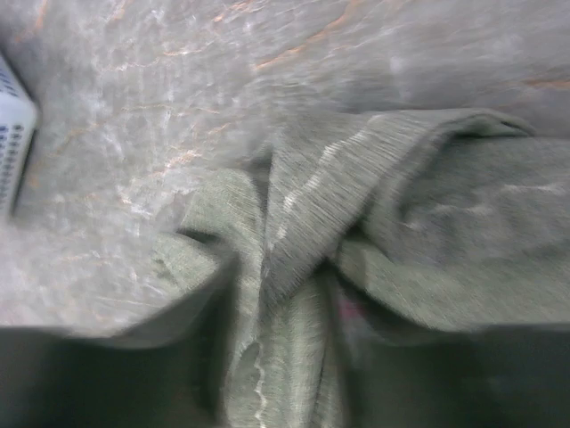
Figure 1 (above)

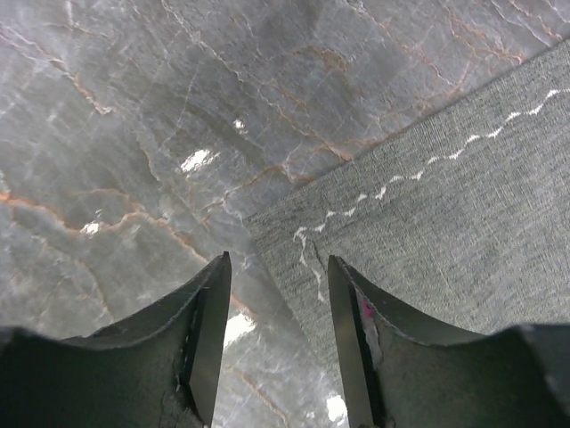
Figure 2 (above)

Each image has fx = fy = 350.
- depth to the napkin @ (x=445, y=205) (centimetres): 18
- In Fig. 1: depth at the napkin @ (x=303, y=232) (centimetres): 13
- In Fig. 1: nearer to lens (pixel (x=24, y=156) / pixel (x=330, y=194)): pixel (x=330, y=194)
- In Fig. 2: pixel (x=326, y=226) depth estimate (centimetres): 18
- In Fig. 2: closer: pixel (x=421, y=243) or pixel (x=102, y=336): pixel (x=102, y=336)
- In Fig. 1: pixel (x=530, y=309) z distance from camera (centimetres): 13
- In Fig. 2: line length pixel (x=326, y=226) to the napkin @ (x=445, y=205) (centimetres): 6
